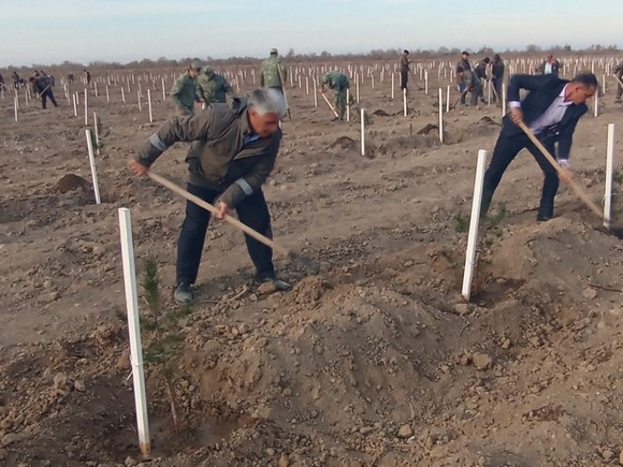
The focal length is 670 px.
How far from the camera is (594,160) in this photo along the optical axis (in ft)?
29.9

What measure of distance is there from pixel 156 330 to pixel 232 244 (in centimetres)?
282

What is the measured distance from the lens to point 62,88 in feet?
122

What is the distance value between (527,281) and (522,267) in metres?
0.16

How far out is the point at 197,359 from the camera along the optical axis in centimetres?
376

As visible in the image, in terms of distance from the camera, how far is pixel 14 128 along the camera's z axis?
1711cm

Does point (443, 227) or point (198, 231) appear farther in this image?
point (443, 227)

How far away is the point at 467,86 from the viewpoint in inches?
681

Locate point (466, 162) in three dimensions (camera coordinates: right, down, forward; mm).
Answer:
(2167, -990, 9233)

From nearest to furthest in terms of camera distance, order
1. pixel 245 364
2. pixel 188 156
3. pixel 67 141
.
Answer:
pixel 245 364
pixel 188 156
pixel 67 141

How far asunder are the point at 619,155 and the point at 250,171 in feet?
22.2

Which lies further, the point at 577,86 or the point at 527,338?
the point at 577,86

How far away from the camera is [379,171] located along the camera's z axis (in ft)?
30.2

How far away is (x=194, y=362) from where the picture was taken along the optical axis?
374 centimetres

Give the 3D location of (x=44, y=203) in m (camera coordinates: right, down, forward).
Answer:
(-2.97, -0.34, 7.68)

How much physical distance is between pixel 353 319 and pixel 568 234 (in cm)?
235

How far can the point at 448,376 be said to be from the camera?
3.73m

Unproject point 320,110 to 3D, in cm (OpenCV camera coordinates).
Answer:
(27, -362, 1965)

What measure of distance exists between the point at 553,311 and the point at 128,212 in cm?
299

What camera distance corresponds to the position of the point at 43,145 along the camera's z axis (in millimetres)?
13437

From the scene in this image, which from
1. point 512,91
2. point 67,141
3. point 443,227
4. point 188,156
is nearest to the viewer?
point 188,156

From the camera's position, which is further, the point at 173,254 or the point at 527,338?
the point at 173,254

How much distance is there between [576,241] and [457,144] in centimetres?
586
